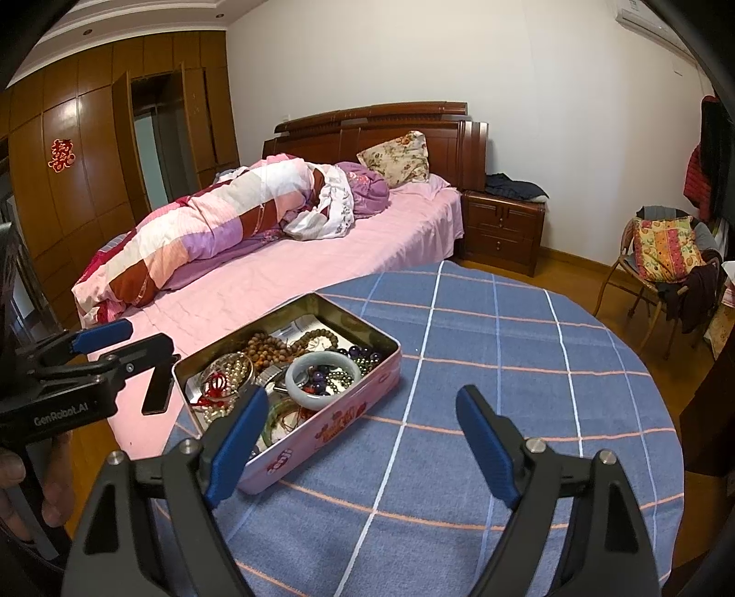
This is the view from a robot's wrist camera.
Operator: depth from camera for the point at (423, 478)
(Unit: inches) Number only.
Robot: 7.8
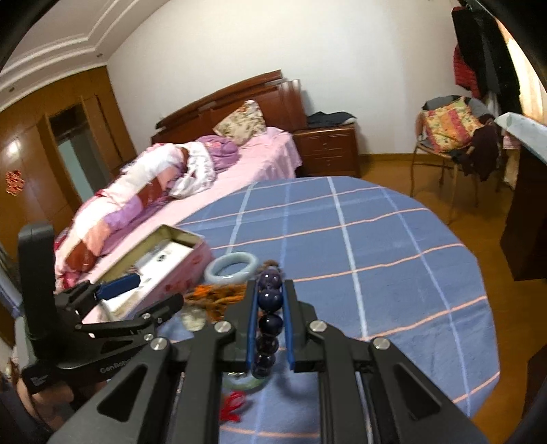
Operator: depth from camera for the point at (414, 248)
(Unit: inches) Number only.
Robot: 8.4
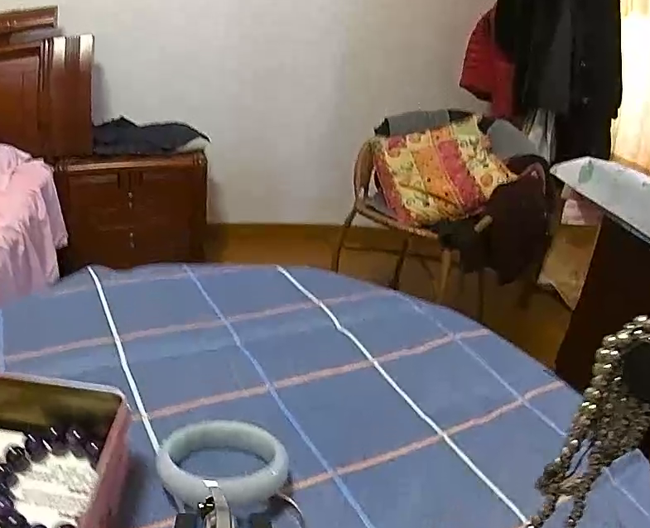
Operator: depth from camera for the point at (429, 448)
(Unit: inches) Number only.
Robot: 12.4
